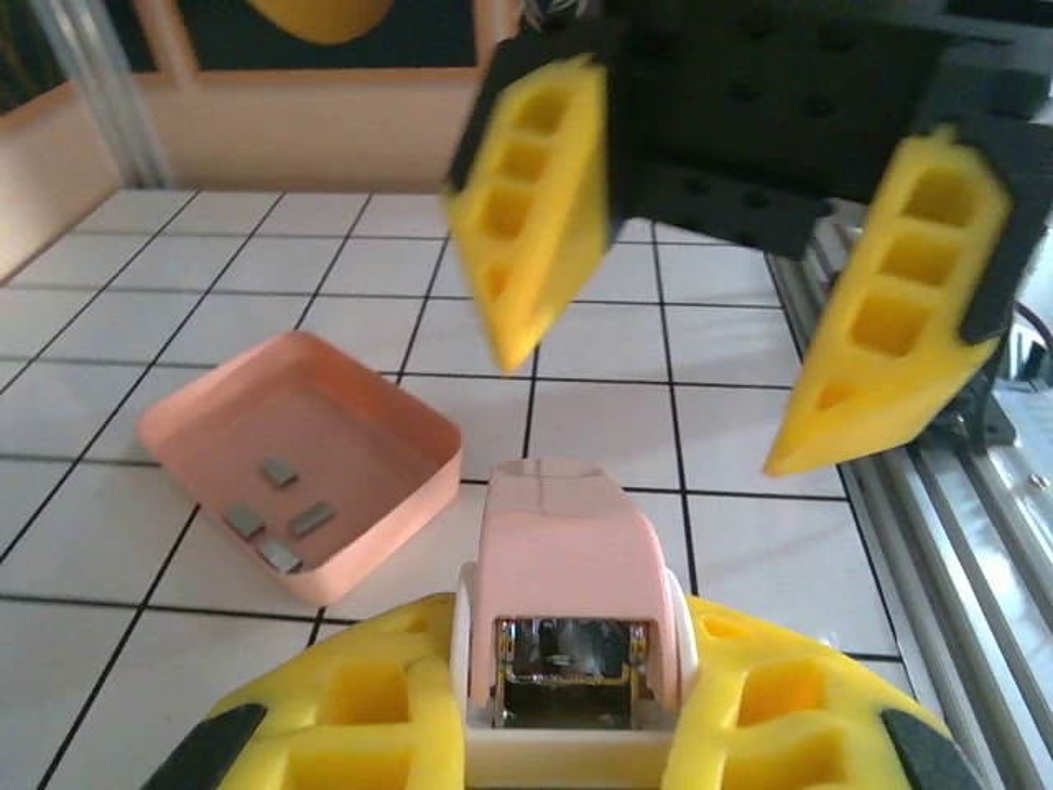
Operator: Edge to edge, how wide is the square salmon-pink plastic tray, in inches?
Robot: 5.1 inches
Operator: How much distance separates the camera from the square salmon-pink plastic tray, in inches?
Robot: 16.6 inches
